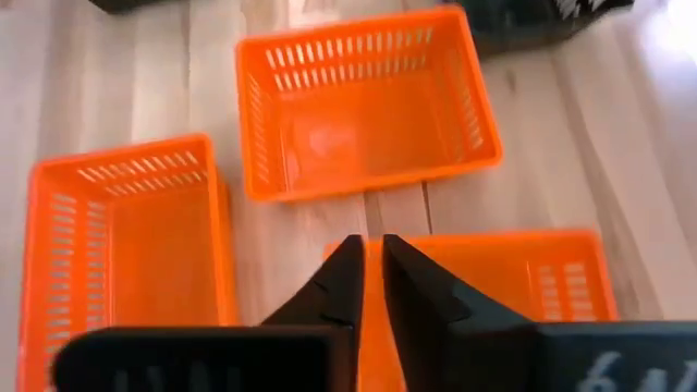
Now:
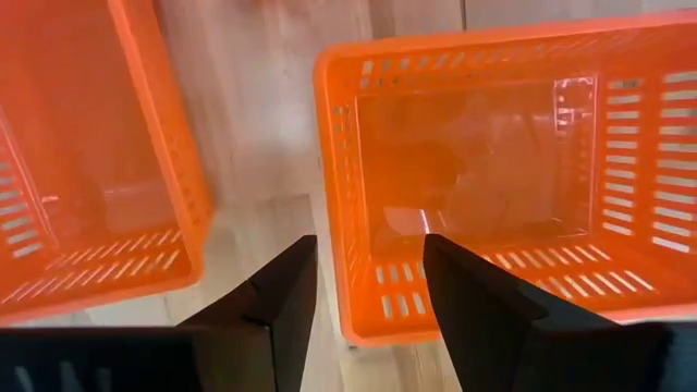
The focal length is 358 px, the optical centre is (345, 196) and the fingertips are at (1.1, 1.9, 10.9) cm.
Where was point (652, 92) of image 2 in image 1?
[560, 275]
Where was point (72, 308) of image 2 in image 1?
out of view
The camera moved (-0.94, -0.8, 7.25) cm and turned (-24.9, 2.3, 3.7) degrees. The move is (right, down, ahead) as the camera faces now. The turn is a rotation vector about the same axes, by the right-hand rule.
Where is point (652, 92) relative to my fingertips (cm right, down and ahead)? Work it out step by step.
Match in image 1: (560, 275)
Lens distortion: small
Corrected for the turn = (560, 275) rotated by (24.9, -2.3, -3.7) degrees = (542, 103)
Shift in x = 542 - 652 = -110 px
Pixels from centre = 542 - 345 = 197 px
Depth = (focal length × move right - pixels from centre × move ahead) / shift = (358 × (-0.94) - 197 × 7.25) / (-110) = (-336.52 - 1428.25) / (-110) = -1764.77 / (-110) = 16.0 cm
Right of the camera ≈ 13.9 cm
Down from the camera ≈ -4.8 cm
From the fingertips = (right, down, depth) - fingertips = (13.9, -4.8, 16.0) - (1.1, 1.9, 10.9) = (12.8, -6.7, 5.1) cm
Would closing now pinch that exact spot? no
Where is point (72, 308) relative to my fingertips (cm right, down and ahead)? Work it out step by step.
Match in image 1: out of view, so can't triangulate
Estimated depth ≈ 16.6 cm
Right of the camera ≈ -12.9 cm
Down from the camera ≈ 5.3 cm
From the fingertips = (right, down, depth) - fingertips = (-12.9, 5.3, 16.6) - (1.1, 1.9, 10.9) = (-14.0, 3.4, 5.7) cm
Would closing now pinch that exact spot? no
